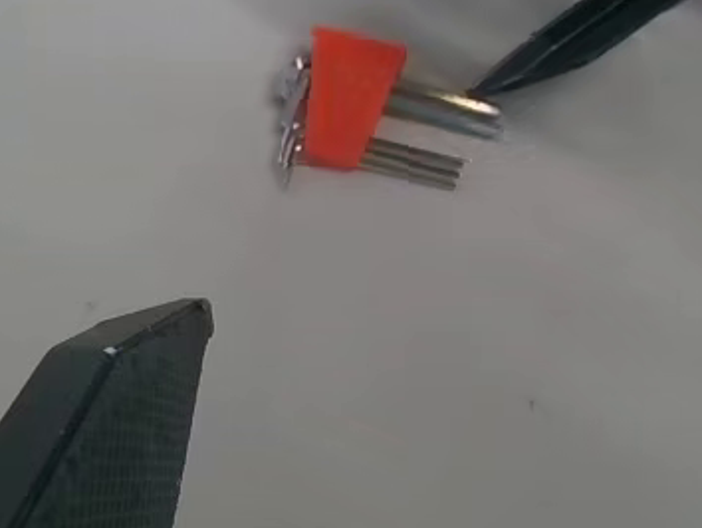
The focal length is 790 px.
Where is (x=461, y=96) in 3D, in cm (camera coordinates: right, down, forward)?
(3.3, -5.1, 23.7)

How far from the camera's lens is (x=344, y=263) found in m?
0.203

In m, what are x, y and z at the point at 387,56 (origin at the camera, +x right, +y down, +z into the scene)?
(0.011, -0.060, 0.227)

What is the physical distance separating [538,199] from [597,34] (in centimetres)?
5.3

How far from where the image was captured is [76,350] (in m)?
0.078

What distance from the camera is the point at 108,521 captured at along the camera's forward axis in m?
0.072

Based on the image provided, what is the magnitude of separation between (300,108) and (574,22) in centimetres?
8.4

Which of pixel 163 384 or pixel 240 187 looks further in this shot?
pixel 240 187

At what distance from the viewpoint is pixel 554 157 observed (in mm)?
228

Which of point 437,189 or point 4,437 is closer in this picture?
point 4,437

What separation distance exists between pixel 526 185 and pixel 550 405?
0.071 meters

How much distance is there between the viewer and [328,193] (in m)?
0.215

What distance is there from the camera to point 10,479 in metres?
0.063

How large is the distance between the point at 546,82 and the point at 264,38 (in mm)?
89

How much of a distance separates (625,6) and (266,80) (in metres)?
0.107

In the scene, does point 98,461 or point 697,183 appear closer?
point 98,461

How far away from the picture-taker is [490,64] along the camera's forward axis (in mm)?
246

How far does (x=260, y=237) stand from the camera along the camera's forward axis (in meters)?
0.205

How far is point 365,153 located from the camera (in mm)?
223

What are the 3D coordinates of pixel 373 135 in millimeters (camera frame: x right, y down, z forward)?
(7, -37, 228)
